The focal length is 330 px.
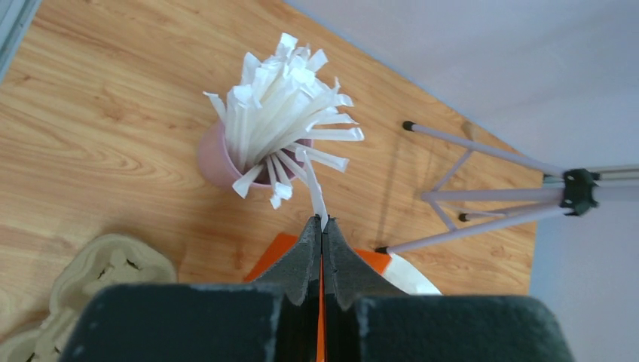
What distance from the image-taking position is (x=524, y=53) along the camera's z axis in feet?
1.72

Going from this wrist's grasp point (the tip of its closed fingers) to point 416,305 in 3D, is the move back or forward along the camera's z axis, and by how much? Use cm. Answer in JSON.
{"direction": "back", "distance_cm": 11.7}

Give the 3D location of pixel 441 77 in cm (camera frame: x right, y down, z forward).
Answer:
(22.9, -21.1, 64.2)

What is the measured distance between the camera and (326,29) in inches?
22.85

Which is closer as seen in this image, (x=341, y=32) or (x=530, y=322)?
(x=530, y=322)

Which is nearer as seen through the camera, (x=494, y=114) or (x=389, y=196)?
(x=389, y=196)

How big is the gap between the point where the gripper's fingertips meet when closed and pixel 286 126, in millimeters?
196

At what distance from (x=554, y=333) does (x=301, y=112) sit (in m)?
0.29

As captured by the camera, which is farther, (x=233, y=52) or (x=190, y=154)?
(x=233, y=52)

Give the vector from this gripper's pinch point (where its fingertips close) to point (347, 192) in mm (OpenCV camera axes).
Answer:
(41, -2, 436)

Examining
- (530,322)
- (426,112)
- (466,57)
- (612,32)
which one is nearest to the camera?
(530,322)

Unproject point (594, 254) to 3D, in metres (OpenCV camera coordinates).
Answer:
(0.674, 0.176, 0.805)

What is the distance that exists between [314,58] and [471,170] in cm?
58.2

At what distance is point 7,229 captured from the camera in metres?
0.36

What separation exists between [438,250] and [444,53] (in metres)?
0.39

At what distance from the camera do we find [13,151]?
36.4 centimetres

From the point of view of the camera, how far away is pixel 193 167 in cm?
45.9

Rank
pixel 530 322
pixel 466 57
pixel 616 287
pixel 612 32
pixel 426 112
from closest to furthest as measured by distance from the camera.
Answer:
pixel 530 322
pixel 612 32
pixel 466 57
pixel 426 112
pixel 616 287

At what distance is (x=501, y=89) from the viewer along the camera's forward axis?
0.63 m

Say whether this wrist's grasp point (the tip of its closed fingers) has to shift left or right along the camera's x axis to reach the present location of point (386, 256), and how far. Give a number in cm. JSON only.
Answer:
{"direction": "right", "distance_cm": 5.7}

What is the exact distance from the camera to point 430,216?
68.7 centimetres

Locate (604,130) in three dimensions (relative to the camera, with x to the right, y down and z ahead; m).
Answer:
(0.586, -0.114, 0.675)

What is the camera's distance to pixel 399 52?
0.60 metres

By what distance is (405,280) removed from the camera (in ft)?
1.04

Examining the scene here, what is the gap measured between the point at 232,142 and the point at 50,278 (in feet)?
0.90

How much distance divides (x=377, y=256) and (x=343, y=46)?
43.6 cm

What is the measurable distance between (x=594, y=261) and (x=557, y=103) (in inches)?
17.56
